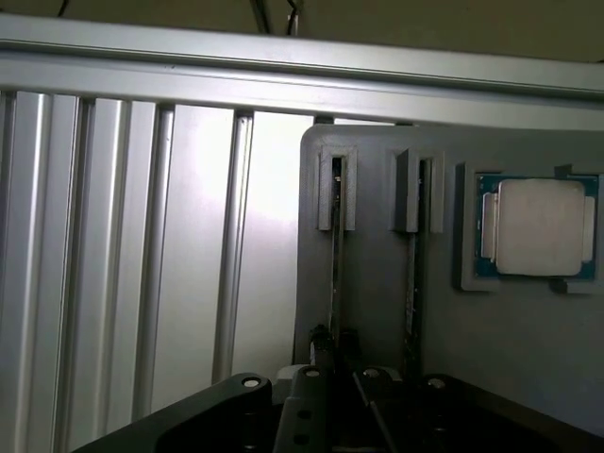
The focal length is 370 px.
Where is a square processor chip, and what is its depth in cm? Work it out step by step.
Pixel: (534, 226)
Edges: (477, 224), (595, 227)
Size in the image = √((595 - 477)² + (227 - 224)²) = 118 px
Real size ≈ 5.1 cm
Depth = focal length × real size / size in the image = 370 × 5.1 / 118 = 16.0 cm
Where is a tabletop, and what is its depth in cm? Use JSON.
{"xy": [122, 283], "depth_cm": 18.6}
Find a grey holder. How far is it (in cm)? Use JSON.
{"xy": [377, 320], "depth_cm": 17.4}
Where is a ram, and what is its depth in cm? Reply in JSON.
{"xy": [336, 263], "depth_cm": 16.5}
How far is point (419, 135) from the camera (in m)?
0.172
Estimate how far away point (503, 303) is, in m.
0.173
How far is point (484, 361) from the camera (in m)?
0.174
